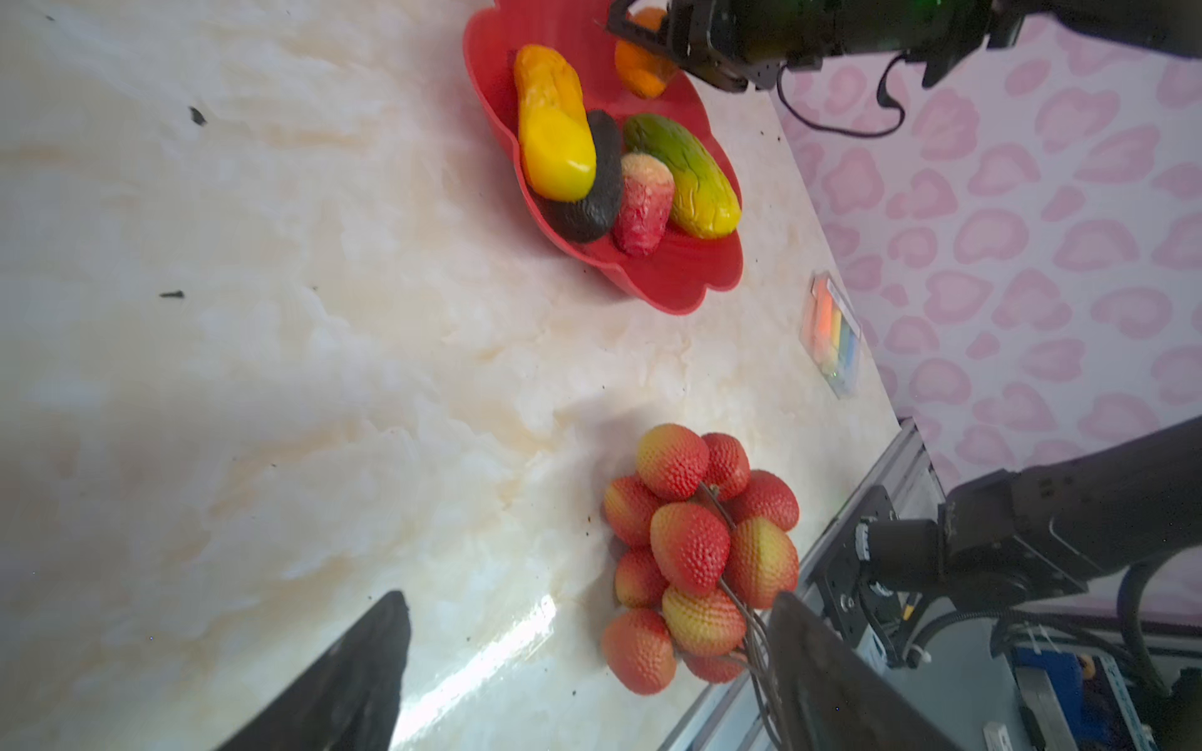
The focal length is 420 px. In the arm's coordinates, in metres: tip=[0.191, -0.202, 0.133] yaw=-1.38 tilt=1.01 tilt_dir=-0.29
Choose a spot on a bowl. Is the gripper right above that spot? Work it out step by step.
Bowl: at (690, 264)
Spot straight below the gripper: (413, 588)
Gap right in the image ≈ 0.183 m
Gap up in the image ≈ 0.223 m
Image right, in the arm's axes = (cos(yaw), sin(yaw)) = (cos(-1.38), sin(-1.38)) = (0.190, -0.982)
Image up, in the arm's axes = (-sin(yaw), cos(yaw)) = (0.982, 0.190)
Move = gap right · image right + gap up · image up = 0.183 · (0.190, -0.982) + 0.223 · (0.982, 0.190) = (0.254, -0.137) m
Goal = tip + move = (0.191, -0.202) + (0.254, -0.137) = (0.445, -0.339) m
Distance to move = √(0.254² + (-0.137)²) = 0.289 m
Lined up (within 0.02 m)? 0.289 ≥ 0.02, so no
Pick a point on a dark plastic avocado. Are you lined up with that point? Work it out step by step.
Dark plastic avocado: at (582, 220)
Spot straight below the gripper: (413, 588)
Gap right in the image ≈ 0.064 m
Gap up in the image ≈ 0.198 m
Image right, in the arm's axes = (cos(yaw), sin(yaw)) = (cos(-1.38), sin(-1.38)) = (0.190, -0.982)
Image up, in the arm's axes = (-sin(yaw), cos(yaw)) = (0.982, 0.190)
Move = gap right · image right + gap up · image up = 0.064 · (0.190, -0.982) + 0.198 · (0.982, 0.190) = (0.207, -0.025) m
Goal = tip + move = (0.191, -0.202) + (0.207, -0.025) = (0.398, -0.227) m
Distance to move = √(0.207² + (-0.025)²) = 0.209 m
Lined up (within 0.02 m)? 0.209 ≥ 0.02, so no
